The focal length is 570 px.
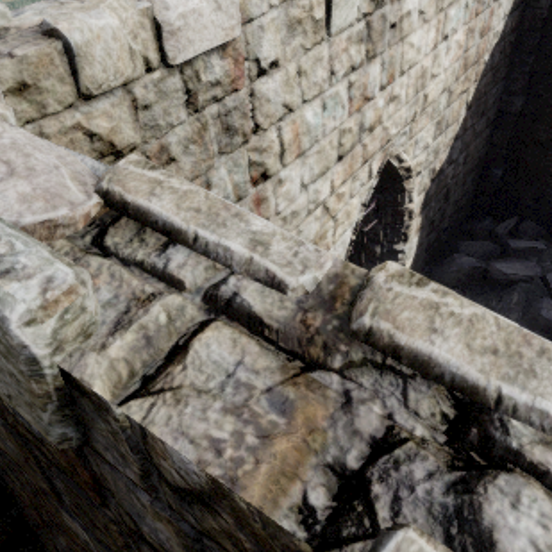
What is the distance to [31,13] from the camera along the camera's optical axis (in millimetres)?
2975

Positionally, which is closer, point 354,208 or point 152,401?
point 152,401

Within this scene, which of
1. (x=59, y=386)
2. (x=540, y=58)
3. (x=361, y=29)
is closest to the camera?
(x=59, y=386)

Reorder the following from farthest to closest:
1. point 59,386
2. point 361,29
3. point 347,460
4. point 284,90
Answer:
point 361,29 → point 284,90 → point 59,386 → point 347,460

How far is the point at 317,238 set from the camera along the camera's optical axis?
5.86m

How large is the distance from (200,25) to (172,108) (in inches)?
20.0

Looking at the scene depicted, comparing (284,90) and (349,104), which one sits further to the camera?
(349,104)

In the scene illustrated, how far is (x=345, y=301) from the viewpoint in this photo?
130 cm

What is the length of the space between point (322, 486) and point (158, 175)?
97cm

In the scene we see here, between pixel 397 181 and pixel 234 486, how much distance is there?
23.0 feet

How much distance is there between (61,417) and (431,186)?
7.99 metres

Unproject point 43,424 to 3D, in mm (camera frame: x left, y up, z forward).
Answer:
(536, -334, 1326)

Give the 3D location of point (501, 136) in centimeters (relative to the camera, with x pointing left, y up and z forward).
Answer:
(-399, 252, 1020)

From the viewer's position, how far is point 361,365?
1163 mm

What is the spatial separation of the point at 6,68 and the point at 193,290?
181 centimetres

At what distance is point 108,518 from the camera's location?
1766 mm

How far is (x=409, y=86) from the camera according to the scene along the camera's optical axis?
19.9 feet

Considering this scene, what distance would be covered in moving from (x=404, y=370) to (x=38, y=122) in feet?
7.50

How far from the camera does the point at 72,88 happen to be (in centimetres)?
276

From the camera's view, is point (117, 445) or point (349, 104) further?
point (349, 104)

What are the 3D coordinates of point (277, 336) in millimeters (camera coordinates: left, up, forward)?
(0, -122, 1220)

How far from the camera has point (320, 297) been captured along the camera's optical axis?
1.31 m

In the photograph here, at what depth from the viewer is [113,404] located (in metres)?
1.09
